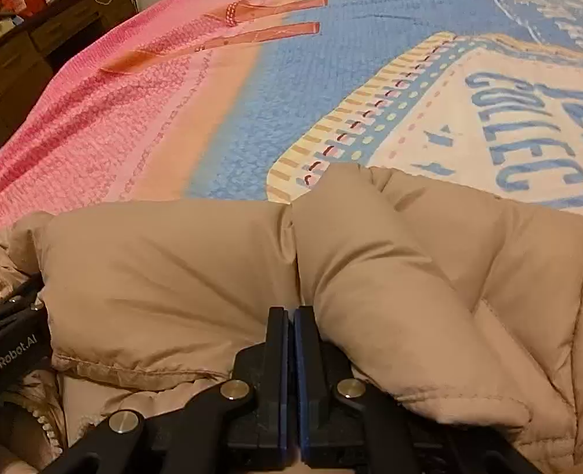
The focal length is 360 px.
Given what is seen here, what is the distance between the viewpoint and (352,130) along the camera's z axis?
0.189 m

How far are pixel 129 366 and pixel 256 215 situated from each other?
0.069 metres

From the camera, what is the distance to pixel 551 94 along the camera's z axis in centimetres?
16.7

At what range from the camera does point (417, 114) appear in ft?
0.604

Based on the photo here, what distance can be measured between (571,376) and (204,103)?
0.892 feet

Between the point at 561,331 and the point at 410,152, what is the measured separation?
113 mm

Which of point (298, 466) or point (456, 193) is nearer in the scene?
point (298, 466)

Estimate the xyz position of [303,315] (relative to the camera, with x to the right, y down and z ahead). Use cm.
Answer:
(0.3, 2.2, 10.0)

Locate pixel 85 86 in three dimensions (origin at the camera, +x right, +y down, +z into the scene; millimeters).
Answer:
(-226, -163, 321)

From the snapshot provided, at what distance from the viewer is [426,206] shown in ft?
0.369

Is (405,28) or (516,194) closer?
(516,194)

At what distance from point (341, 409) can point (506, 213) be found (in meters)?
0.081

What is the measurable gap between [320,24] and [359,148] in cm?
20.8

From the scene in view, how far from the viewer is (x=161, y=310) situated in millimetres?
111

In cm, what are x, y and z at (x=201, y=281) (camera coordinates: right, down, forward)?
(-3.0, 1.5, 11.5)

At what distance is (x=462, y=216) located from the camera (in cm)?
10.5

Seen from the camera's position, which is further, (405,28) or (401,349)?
(405,28)

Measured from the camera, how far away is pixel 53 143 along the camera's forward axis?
26.7cm

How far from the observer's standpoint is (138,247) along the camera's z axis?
0.116m

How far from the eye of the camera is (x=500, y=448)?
0.052 meters

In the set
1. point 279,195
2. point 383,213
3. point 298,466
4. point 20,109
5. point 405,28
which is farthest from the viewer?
point 20,109

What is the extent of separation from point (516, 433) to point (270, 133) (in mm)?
193

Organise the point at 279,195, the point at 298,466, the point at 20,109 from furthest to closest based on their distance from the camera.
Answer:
the point at 20,109 > the point at 279,195 > the point at 298,466
